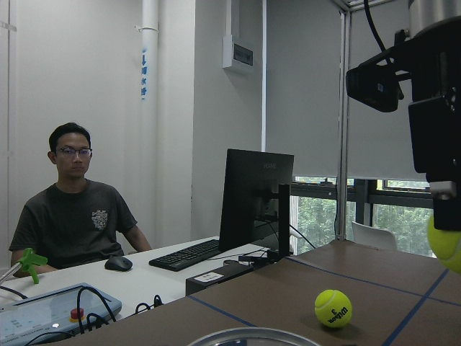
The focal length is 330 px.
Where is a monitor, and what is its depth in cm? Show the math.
Location: (255, 173)
Edges: (253, 242), (261, 152)
Apparent span = sqrt((261 - 253)**2 + (242 - 152)**2) = 90 px
Real span ~ 31.5 cm
Distance = focal length * real span / apparent span = 330 * 31.5 / 90 = 115.5 cm
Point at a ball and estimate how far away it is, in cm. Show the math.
Location: (333, 306)
Edges: (333, 290), (333, 327)
Apparent span = 327 - 290 = 37 px
Real span ~ 6.6 cm
Distance = focal length * real span / apparent span = 330 * 6.6 / 37 = 58.9 cm
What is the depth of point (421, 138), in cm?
27.2
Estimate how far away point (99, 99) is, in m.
2.40
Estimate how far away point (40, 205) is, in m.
1.50
